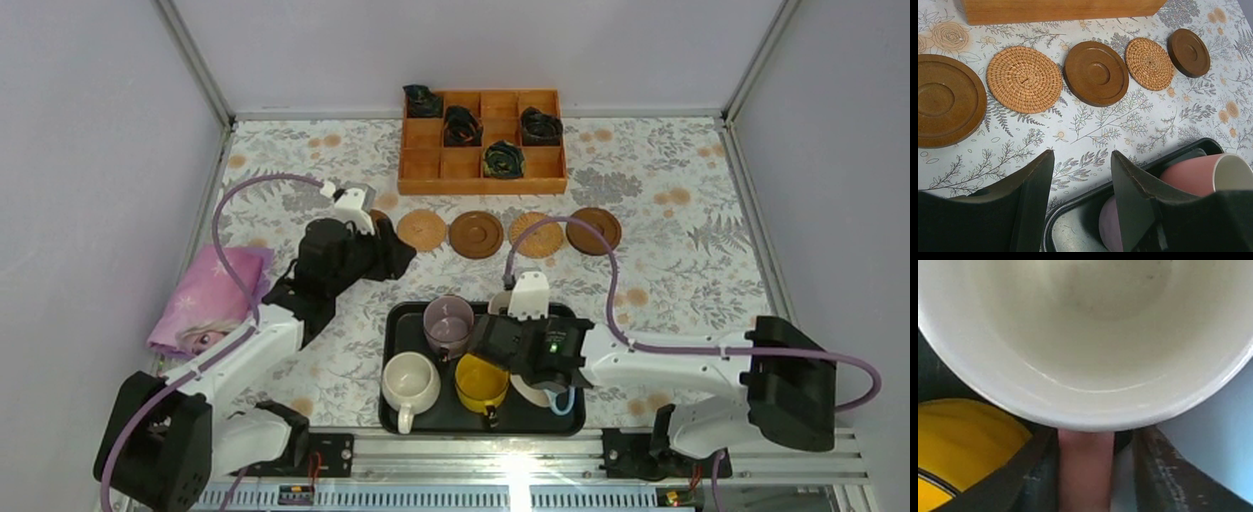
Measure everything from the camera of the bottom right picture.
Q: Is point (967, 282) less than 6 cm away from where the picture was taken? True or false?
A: false
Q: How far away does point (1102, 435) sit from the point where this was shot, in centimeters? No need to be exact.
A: Approximately 13 cm.
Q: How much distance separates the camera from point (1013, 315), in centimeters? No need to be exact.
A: It's about 13 cm away.
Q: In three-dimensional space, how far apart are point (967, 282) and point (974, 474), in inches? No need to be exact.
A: It's about 2 in.
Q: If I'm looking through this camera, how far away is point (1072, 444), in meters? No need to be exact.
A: I'd estimate 0.13 m.
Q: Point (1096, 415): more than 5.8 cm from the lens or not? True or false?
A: true
